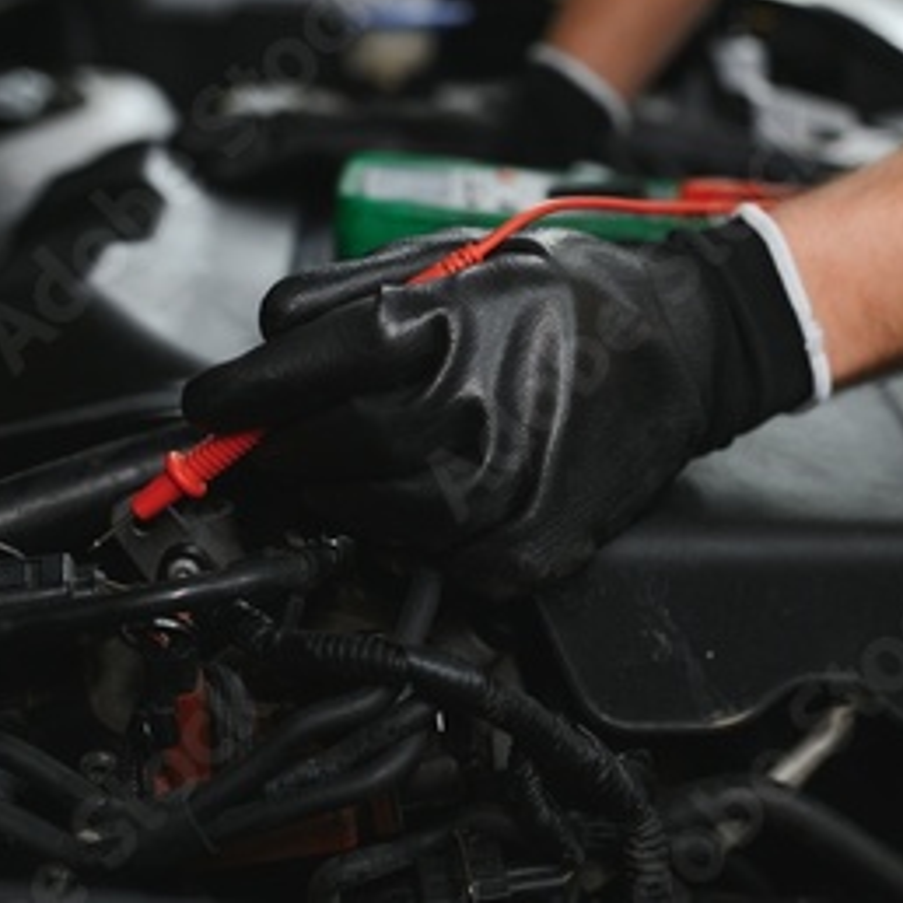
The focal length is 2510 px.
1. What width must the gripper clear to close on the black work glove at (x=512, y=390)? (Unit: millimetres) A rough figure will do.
Maybe 116 mm.
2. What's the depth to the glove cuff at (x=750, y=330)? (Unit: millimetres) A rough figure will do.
That's 897 mm.
